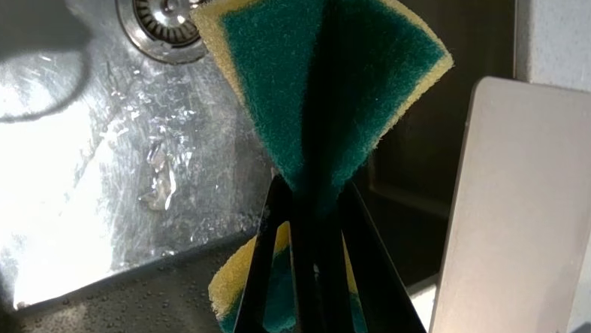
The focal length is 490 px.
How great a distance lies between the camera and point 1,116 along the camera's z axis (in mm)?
426

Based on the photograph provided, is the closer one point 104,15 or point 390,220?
point 104,15

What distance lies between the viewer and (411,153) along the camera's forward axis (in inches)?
24.18

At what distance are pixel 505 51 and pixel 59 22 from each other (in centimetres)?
41.9

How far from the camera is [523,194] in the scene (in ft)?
1.62

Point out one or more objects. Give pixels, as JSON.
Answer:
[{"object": "sponge", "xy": [327, 71]}]

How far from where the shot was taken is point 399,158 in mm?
630

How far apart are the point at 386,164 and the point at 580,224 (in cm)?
23.2

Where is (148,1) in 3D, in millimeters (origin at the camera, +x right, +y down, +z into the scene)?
(-146, -162, 489)

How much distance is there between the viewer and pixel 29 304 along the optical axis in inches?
17.92

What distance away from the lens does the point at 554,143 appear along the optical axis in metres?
0.51

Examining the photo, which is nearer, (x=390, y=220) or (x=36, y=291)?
(x=36, y=291)

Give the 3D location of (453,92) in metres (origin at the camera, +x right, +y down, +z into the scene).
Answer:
(0.170, -0.078, 0.544)

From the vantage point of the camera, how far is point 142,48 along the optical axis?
492 mm

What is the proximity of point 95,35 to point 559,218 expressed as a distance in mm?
514

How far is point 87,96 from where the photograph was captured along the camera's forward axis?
18.37 inches

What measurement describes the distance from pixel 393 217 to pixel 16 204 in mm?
412
